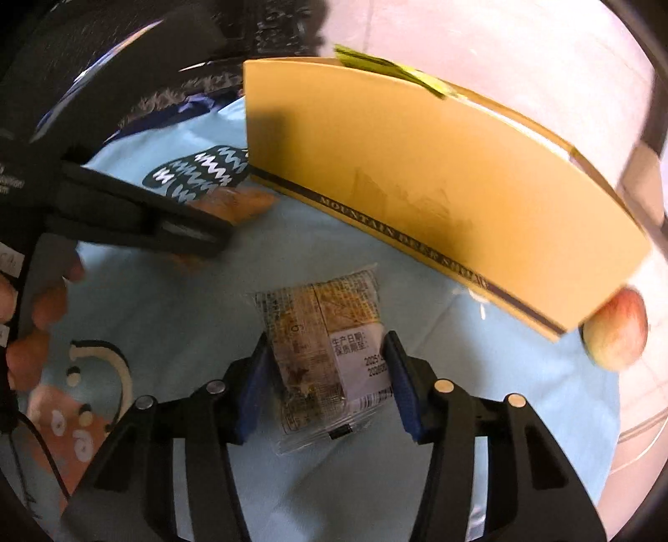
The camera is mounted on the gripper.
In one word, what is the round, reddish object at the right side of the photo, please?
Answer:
Apple
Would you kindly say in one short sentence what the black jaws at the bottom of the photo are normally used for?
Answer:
They are used for gripping and picking up objects.
What's the distance between the spot near [392, 69] and the yellow box near [417, 175]?
Answer:
The distance separating the spot near [392, 69] and the yellow box near [417, 175] is roughly 6.8 centimeters.
camera to point [474, 349] distance pls
Answer:
Point [474, 349] appears at a camera distance of 14.6 centimeters.
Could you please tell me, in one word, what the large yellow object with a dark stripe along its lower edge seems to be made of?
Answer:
Cardboard
